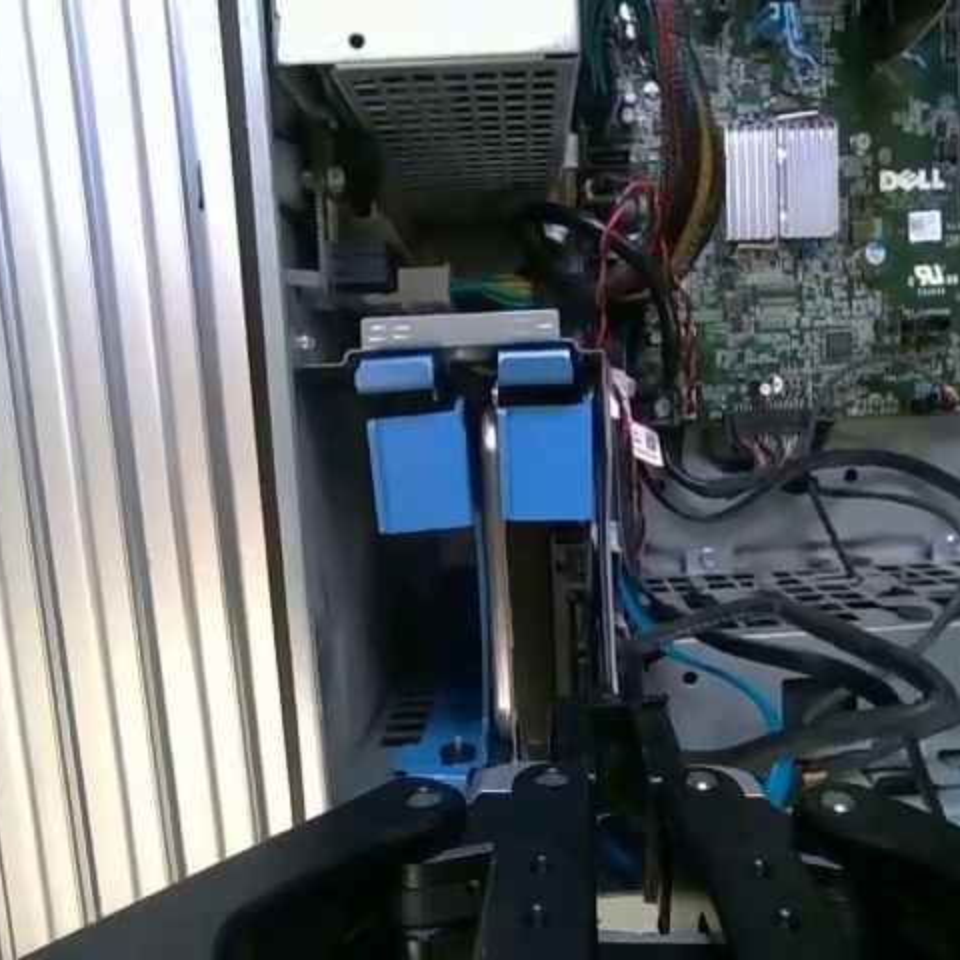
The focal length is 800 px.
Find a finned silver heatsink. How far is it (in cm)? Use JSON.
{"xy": [783, 161], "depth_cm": 30.1}
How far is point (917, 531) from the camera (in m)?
0.337
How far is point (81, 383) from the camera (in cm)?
32.5
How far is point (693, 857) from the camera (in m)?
0.091
